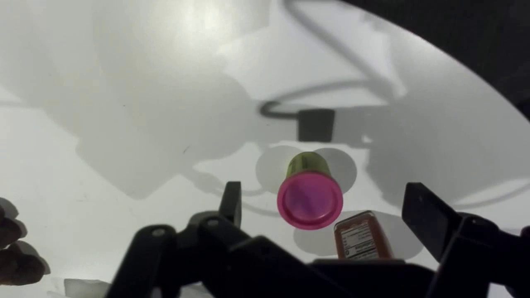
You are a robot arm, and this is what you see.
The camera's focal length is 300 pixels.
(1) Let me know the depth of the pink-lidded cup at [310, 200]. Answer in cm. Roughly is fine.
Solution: Estimated at 24 centimeters.
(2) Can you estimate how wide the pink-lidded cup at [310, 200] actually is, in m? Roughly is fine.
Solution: 0.05 meters or so.
